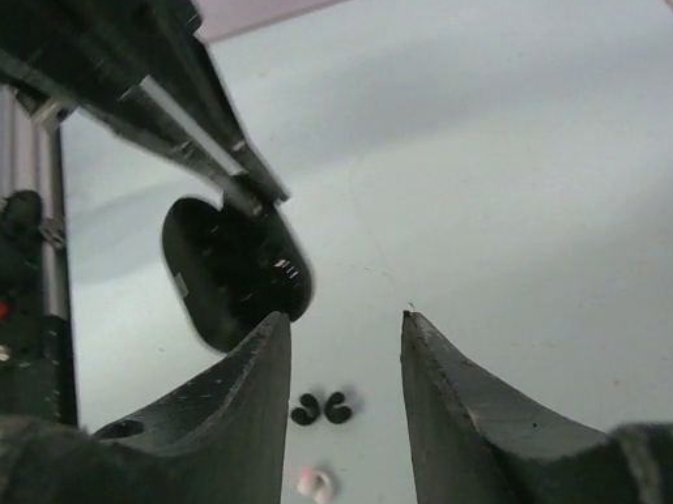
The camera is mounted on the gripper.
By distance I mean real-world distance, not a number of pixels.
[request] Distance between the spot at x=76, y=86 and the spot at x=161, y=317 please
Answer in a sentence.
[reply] The direct distance between the spot at x=76, y=86 and the spot at x=161, y=317 works out to 40.0 cm.
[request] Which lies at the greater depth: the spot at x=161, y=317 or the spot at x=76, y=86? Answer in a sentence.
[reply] Between the spot at x=161, y=317 and the spot at x=76, y=86, the one lying at greater depth is the spot at x=161, y=317.
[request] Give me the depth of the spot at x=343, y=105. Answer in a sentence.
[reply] The spot at x=343, y=105 has a depth from the camera of 62.7 cm.
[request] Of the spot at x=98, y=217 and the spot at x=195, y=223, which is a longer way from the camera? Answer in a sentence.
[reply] For the spot at x=98, y=217 versus the spot at x=195, y=223, the deeper object is the spot at x=98, y=217.
